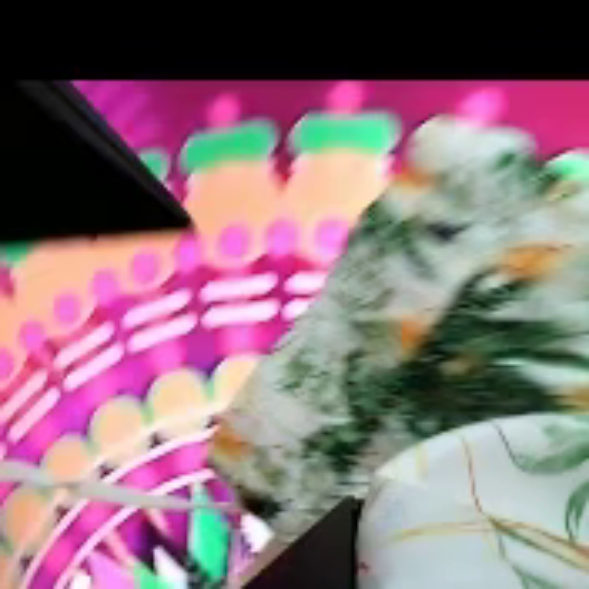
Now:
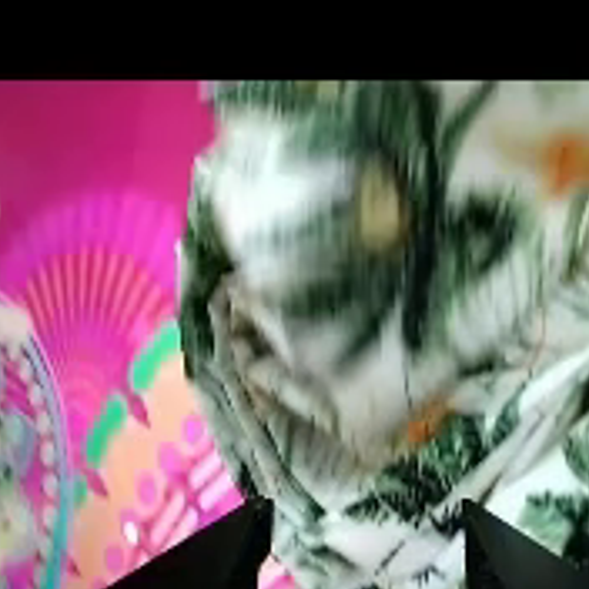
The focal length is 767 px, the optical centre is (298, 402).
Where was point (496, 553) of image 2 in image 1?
on the gripper
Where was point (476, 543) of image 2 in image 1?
on the gripper
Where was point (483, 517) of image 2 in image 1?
on the gripper
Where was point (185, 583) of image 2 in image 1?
on the gripper
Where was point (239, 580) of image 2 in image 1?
on the gripper
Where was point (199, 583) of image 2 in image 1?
on the gripper
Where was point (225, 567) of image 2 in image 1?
on the gripper
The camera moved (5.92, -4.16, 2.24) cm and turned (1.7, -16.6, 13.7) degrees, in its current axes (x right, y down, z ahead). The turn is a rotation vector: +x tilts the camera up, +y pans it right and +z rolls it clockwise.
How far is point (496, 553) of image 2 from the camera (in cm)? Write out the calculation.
Match in image 1: it moves with the camera, so can't triangulate
Depth ≈ 13.5 cm
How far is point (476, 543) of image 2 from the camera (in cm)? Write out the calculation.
Match in image 1: it moves with the camera, so can't triangulate
Depth ≈ 14.4 cm
